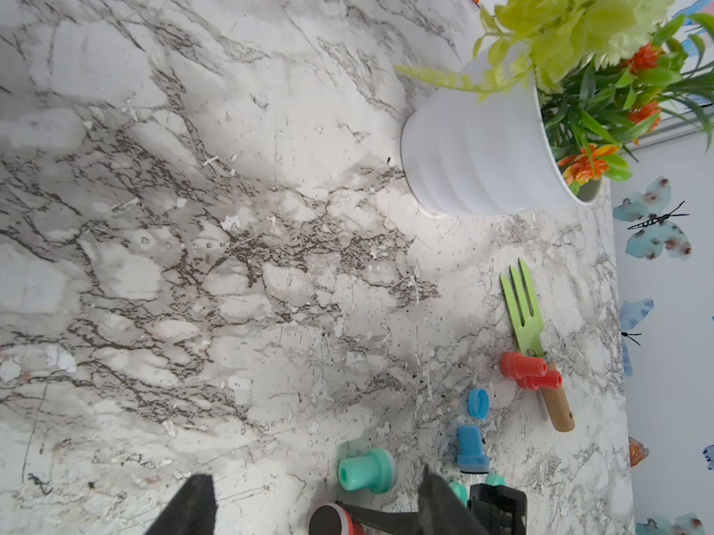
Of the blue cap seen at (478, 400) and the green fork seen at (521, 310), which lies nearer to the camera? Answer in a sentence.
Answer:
That would be the blue cap.
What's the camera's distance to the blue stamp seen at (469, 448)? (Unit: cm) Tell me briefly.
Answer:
Close to 34.1 cm.
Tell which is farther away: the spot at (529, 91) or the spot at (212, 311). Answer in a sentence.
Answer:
The spot at (529, 91) is further.
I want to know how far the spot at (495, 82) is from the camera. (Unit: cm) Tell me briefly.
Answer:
Maybe 20.8 cm.
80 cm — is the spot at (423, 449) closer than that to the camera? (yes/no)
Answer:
yes
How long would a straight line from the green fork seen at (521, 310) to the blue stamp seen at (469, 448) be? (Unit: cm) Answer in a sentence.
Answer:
The distance is about 17.8 cm.
